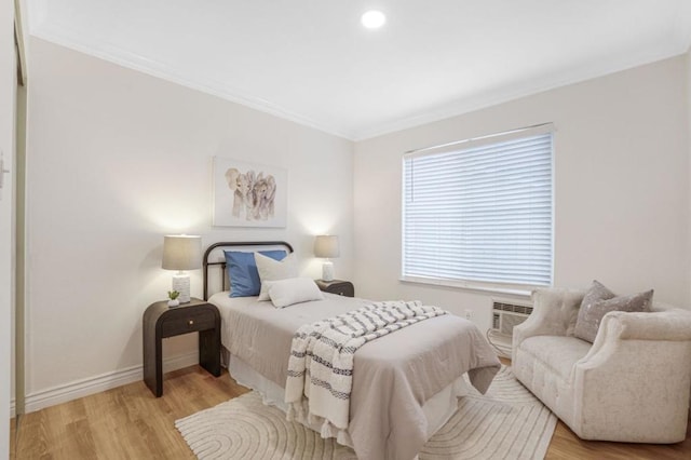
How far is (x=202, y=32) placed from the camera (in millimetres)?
2441

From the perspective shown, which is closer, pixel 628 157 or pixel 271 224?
pixel 628 157

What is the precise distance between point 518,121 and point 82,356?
4409 millimetres

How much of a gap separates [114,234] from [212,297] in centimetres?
97

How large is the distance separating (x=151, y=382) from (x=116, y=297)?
2.47 feet

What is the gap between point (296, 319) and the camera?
2.40 m

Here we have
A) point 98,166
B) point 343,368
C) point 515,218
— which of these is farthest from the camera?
point 515,218

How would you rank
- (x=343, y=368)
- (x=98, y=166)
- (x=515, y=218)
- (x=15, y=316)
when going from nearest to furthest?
(x=343, y=368) → (x=15, y=316) → (x=98, y=166) → (x=515, y=218)

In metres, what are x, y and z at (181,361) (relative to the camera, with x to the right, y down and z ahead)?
(-1.53, 1.23, 3.07)

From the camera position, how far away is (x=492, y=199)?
11.6 feet

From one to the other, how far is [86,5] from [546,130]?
12.5 feet

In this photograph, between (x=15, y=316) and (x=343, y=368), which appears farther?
(x=15, y=316)

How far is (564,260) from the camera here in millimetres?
3062

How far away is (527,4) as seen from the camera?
212cm

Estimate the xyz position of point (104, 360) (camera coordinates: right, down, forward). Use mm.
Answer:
(-1953, 1053, 2650)

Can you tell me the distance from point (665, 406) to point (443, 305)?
2056 millimetres

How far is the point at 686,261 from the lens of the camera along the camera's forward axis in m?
2.50

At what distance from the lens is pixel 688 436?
2.09 meters

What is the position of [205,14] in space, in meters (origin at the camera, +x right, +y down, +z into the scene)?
(-0.95, -1.47, 2.23)

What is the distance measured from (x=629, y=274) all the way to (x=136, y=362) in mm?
4234

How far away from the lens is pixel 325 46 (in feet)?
8.58

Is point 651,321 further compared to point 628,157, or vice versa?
point 628,157

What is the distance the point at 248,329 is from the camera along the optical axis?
2561 mm
